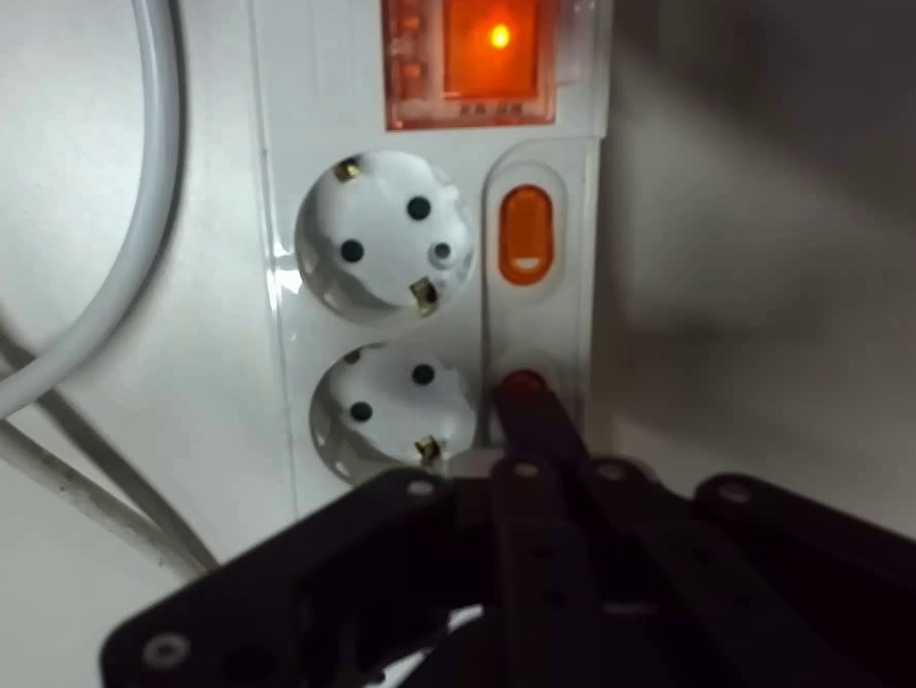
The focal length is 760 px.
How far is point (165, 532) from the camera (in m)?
0.225
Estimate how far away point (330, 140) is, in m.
0.158
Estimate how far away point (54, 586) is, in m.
0.237
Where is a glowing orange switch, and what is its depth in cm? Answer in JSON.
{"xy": [490, 19], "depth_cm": 15.0}
